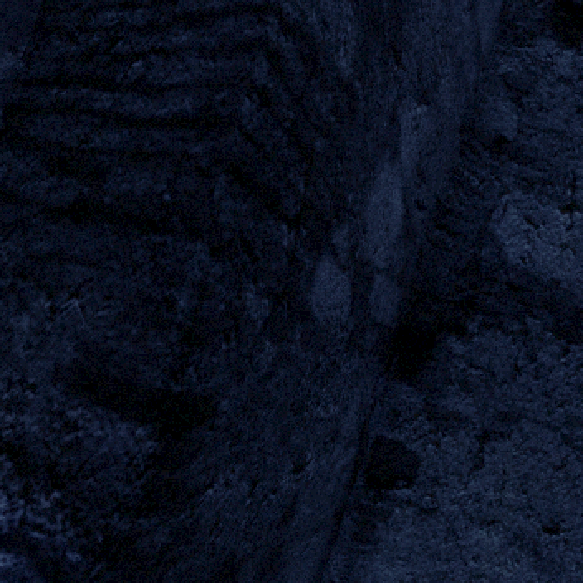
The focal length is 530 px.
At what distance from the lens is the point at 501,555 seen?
2.08m

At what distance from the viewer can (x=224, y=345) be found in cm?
88

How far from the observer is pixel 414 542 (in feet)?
6.55

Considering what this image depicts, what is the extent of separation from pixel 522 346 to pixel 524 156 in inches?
29.4

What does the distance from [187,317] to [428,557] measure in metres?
1.70

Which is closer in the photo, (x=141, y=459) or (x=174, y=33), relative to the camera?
(x=141, y=459)

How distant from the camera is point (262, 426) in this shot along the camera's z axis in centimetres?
108

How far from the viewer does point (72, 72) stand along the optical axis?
1.00 m

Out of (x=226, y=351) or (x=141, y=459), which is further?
(x=226, y=351)

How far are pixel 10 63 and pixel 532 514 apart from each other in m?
4.45

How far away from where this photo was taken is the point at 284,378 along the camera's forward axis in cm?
113

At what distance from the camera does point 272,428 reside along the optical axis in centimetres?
113

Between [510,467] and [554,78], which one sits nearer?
[510,467]

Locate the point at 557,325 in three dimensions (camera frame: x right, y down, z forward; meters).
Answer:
(1.03, 0.14, 2.21)

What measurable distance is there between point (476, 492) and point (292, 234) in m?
1.53

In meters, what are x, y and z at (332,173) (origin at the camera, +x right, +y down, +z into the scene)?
(0.08, -0.25, 1.15)

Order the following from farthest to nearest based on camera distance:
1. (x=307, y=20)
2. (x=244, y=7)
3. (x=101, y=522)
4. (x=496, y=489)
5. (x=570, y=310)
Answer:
(x=570, y=310) → (x=496, y=489) → (x=307, y=20) → (x=244, y=7) → (x=101, y=522)

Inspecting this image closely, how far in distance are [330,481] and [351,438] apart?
0.58 feet

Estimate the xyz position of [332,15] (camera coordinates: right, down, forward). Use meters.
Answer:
(0.07, -0.50, 1.01)

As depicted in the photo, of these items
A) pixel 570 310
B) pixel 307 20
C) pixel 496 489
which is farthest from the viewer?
pixel 570 310

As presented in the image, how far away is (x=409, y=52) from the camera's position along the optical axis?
4.80 ft

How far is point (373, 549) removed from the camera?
195 centimetres

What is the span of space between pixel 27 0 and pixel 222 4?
413 cm
